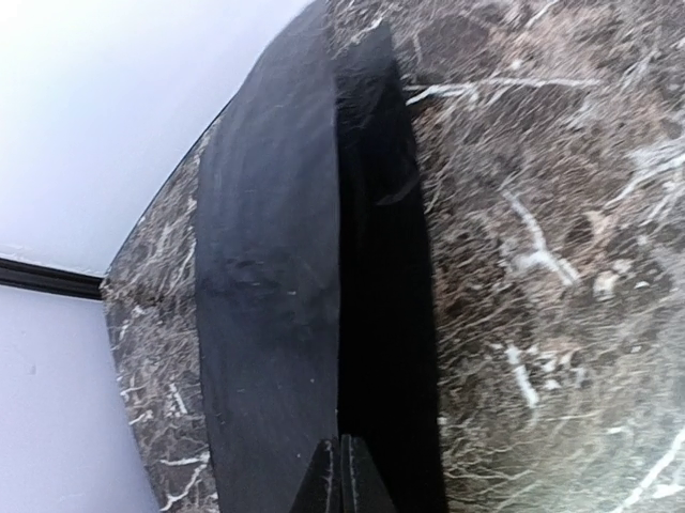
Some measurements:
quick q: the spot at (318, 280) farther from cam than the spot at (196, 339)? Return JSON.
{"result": false}
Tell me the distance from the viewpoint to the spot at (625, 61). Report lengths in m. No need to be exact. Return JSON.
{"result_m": 0.17}
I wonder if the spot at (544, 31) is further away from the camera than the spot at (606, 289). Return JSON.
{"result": true}
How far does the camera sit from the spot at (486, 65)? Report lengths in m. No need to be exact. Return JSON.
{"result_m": 0.23}
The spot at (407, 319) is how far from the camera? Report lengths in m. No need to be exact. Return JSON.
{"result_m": 0.22}
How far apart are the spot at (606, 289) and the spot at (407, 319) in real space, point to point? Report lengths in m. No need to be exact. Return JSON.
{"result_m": 0.12}
